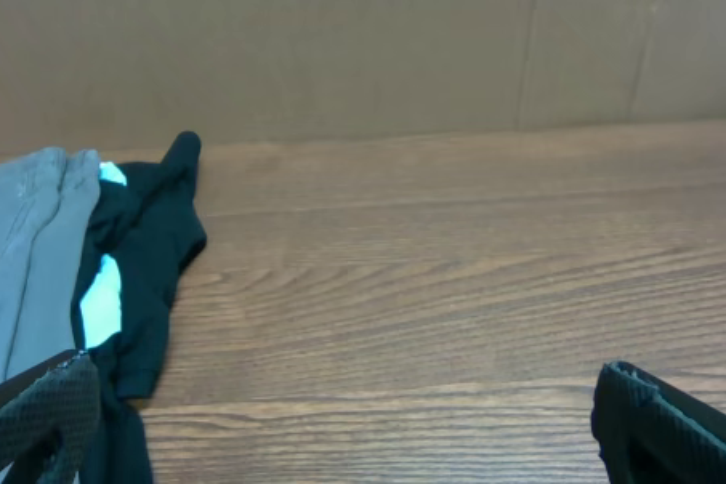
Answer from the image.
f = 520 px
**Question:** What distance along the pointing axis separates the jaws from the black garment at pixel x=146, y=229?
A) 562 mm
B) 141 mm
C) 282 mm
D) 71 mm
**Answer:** C

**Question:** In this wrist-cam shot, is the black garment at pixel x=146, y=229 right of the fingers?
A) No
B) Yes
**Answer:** A

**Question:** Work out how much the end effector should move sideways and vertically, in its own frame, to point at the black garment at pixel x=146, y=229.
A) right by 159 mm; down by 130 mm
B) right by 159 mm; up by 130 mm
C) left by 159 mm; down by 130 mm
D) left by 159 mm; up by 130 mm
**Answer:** C

